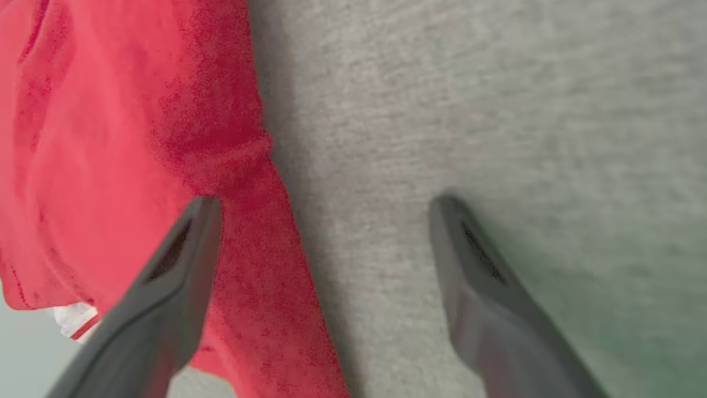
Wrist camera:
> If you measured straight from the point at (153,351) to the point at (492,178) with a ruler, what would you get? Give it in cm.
Approximately 6.0 cm.
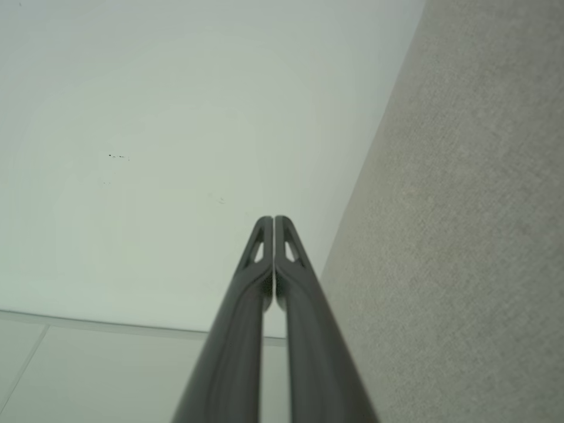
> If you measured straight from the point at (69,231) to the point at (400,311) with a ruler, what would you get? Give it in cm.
Approximately 89.3 cm.
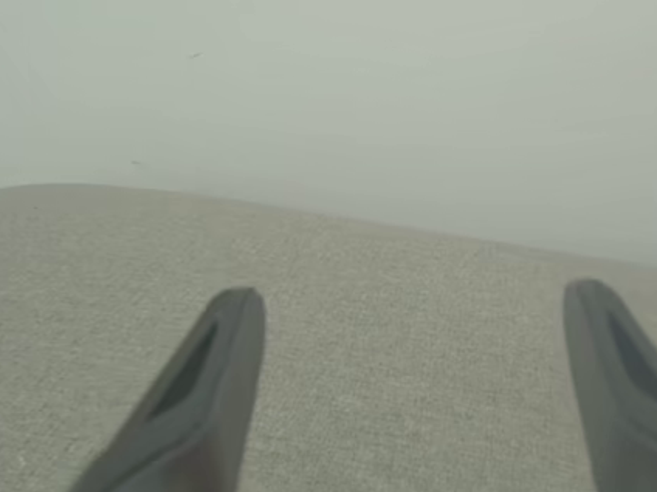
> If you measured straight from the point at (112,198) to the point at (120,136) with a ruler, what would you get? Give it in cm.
Approximately 23.7 cm.
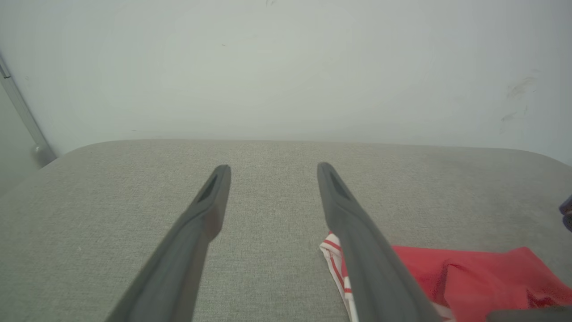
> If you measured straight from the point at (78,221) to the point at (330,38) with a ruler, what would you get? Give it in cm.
Approximately 57.2 cm.
